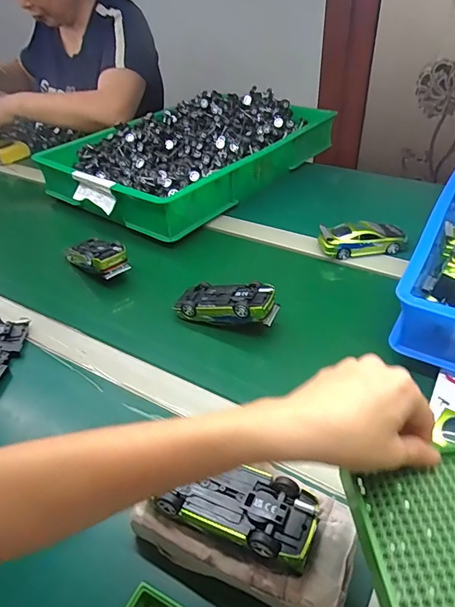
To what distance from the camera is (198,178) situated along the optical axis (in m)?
0.744

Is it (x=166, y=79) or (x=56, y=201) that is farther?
(x=166, y=79)

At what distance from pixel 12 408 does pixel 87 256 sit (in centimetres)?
24.8

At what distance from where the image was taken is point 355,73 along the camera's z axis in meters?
1.541

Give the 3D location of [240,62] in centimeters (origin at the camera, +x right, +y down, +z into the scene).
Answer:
(4.0, -75.2, 137.7)

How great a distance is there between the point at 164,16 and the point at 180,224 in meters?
0.798

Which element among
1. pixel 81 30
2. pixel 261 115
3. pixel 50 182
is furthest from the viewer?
pixel 81 30

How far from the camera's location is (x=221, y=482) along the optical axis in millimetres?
333

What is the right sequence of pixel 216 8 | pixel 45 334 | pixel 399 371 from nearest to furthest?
pixel 399 371 → pixel 45 334 → pixel 216 8

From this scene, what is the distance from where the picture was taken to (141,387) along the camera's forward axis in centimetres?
52.9

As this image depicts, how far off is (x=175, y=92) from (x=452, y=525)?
1.298 m

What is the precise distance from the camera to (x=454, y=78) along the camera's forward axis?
144.1 cm

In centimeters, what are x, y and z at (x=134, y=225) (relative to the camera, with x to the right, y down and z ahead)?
(-15.4, -13.1, 73.5)

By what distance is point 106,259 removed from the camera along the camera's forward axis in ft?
2.000

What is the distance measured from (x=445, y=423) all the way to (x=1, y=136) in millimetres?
1071

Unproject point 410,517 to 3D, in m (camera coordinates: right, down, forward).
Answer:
(0.110, 0.128, 0.264)

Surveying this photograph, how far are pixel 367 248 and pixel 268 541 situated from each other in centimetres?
46.8

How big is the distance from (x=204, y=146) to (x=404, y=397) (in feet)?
2.425

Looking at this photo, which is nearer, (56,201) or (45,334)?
(45,334)

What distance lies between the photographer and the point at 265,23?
135.7 centimetres

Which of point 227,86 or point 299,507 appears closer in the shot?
point 299,507

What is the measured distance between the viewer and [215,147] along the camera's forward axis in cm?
86.9

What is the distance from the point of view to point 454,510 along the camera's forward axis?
26.7 centimetres
